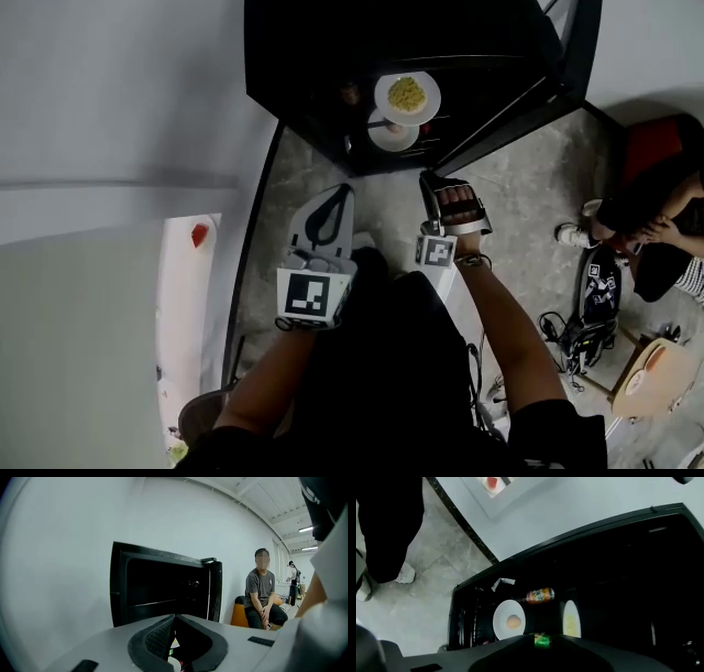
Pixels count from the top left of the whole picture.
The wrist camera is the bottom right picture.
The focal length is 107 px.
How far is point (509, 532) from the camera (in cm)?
66.7
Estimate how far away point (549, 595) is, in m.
0.439
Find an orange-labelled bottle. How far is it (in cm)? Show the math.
Pixel: (539, 595)
Endpoints: (526, 598), (553, 593)
Size in the image = sqrt((553 - 526)**2 + (598 - 593)**2) = 27 px
Real size ~ 12.4 cm
Distance = focal length * real size / size in the image = 107 * 12.4 / 27 = 49.1 cm
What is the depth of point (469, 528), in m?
0.666
